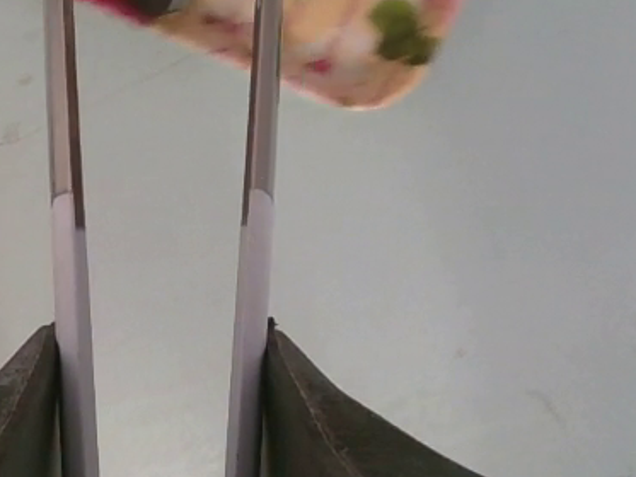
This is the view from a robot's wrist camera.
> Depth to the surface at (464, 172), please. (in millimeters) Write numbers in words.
two hundred seventy-four millimetres
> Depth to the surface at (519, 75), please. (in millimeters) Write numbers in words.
two hundred sixty-nine millimetres
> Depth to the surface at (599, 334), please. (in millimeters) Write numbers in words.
two hundred ninety millimetres
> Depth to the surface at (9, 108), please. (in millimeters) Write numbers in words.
two hundred fifty-seven millimetres
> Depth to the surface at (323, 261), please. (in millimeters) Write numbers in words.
two hundred seventy-seven millimetres
